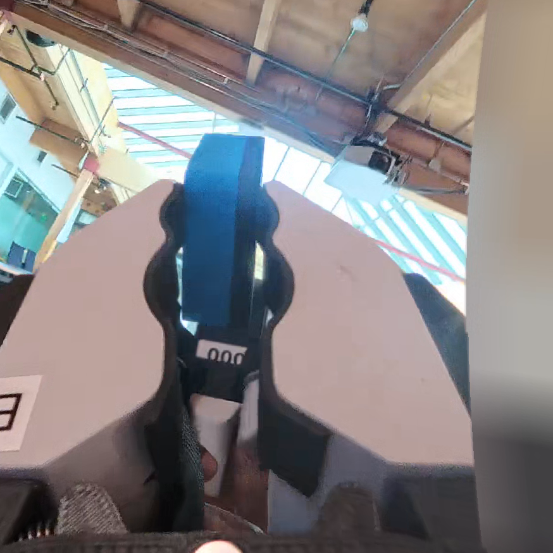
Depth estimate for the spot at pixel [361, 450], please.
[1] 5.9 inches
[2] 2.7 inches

[2] 2.7 inches

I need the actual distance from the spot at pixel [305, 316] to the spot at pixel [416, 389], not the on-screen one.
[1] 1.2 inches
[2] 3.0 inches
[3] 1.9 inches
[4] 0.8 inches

[4] 0.8 inches

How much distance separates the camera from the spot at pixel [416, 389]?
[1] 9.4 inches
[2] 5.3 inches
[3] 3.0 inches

[3] 3.0 inches

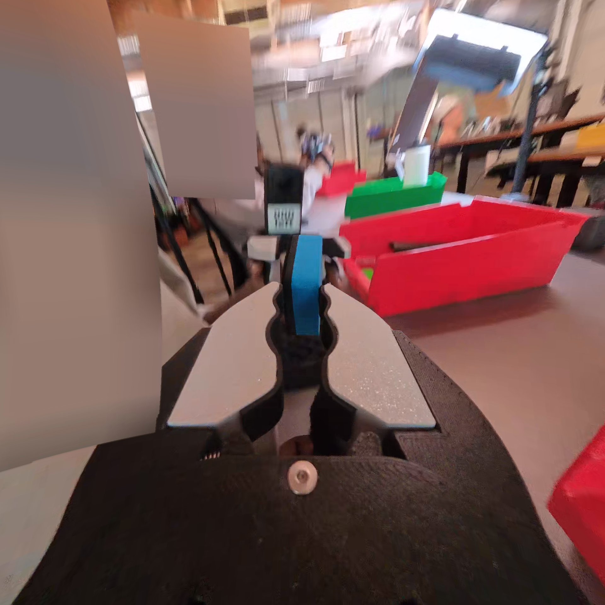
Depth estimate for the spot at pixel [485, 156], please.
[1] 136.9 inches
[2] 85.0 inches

[1] 136.9 inches

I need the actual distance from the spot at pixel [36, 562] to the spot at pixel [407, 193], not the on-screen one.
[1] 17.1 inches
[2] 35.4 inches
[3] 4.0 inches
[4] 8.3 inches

[2] 35.4 inches

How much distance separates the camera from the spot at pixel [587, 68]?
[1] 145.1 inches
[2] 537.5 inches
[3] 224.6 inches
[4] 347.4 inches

[1] 145.1 inches

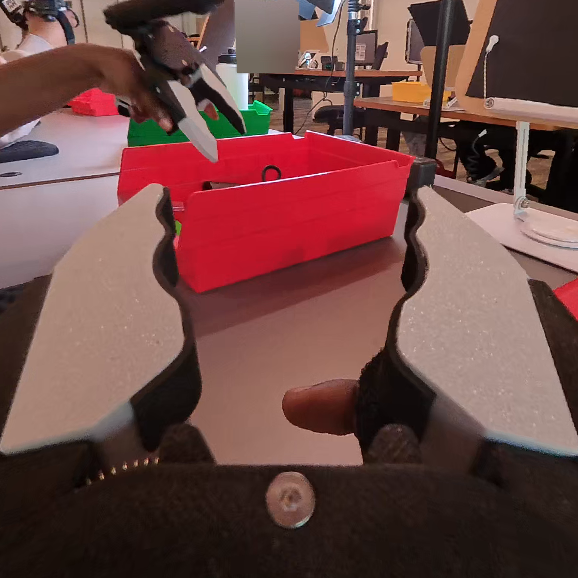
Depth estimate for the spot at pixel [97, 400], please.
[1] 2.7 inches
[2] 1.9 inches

[1] 2.7 inches

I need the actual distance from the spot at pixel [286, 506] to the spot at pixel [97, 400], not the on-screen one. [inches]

1.3 inches

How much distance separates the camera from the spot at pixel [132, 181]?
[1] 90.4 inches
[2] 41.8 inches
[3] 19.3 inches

[3] 19.3 inches

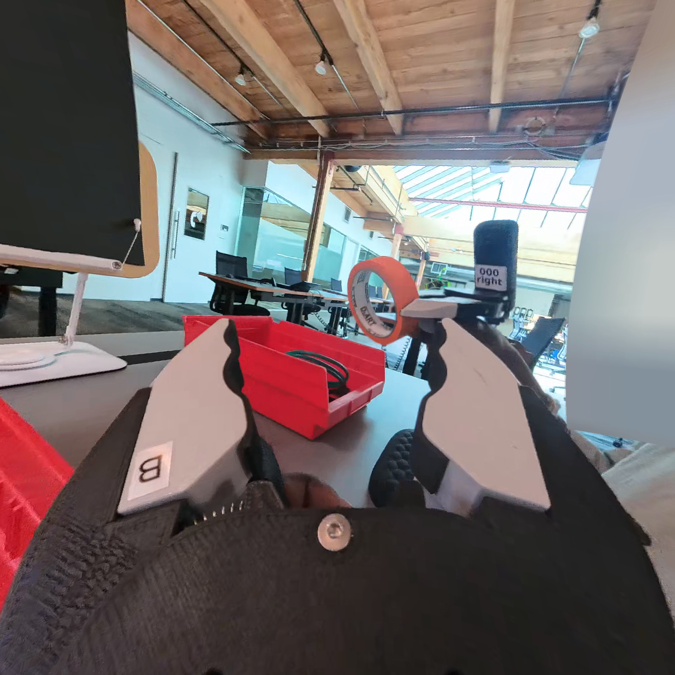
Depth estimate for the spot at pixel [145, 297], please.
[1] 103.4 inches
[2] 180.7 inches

[2] 180.7 inches

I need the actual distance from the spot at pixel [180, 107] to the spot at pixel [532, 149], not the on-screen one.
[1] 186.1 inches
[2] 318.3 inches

[1] 186.1 inches

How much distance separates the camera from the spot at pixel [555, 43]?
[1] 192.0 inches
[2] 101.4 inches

[2] 101.4 inches

